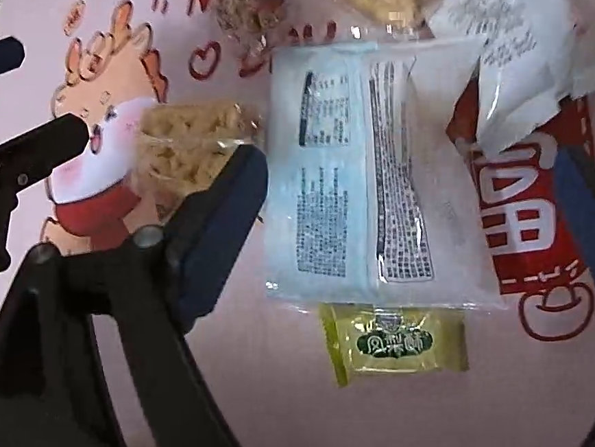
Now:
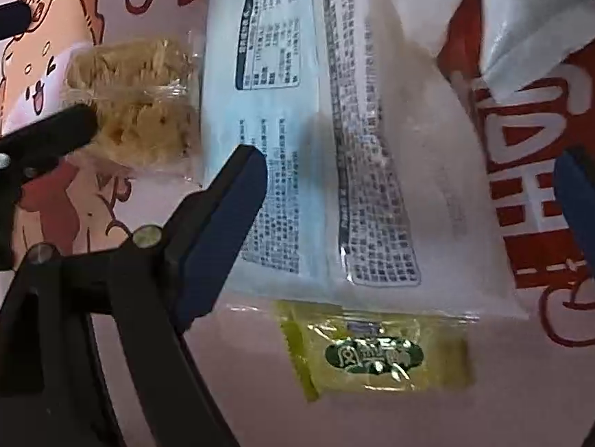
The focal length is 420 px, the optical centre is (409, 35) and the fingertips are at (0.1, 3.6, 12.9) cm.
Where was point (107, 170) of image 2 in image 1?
[167, 202]
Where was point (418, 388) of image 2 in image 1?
[427, 368]
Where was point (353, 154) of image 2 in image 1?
[390, 191]
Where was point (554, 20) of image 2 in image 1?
[528, 103]
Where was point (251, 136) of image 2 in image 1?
[311, 179]
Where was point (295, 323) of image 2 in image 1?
[334, 321]
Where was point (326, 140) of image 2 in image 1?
[370, 182]
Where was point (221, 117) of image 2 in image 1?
[285, 165]
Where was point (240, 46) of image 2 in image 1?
[302, 114]
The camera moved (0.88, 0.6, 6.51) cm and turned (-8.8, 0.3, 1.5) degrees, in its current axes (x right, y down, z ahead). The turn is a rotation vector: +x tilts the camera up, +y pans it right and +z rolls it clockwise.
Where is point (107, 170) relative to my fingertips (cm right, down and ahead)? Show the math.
Match in image 1: (167, 202)
Lens distortion: too large to triangulate
Depth by eye ≈ 17.8 cm
Right of the camera ≈ -16.6 cm
Down from the camera ≈ 7.4 cm
Offset = (right, down, depth) - fingertips = (-16.6, 7.4, 17.8) - (0.1, 3.6, 12.9) = (-16.7, 3.8, 4.9) cm
Between the fingers? no
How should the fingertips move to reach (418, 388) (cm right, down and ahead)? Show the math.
Match in image 1: (427, 368)
Lens distortion: large, but it has little effect on this depth
With the camera's turn undone = (427, 368) rotated by (8.8, -0.3, -1.5) degrees = (430, 273)
Disparity in y = 273 - 388 = -115 px
Pixels from centre = 273 - 35 = 238 px
Depth = (focal length × move down - pixels from centre × move ahead) / disparity = (420 × 0.6 - 238 × 6.51) / (-115) = (252 - 1549.38) / (-115) = -1297.38 / (-115) = 11.3 cm
Right of the camera ≈ 0.3 cm
Down from the camera ≈ 12.9 cm
Offset = (right, down, depth) - fingertips = (0.3, 12.9, 11.3) - (0.1, 3.6, 12.9) = (0.2, 9.3, -1.6) cm
Between the fingers? no
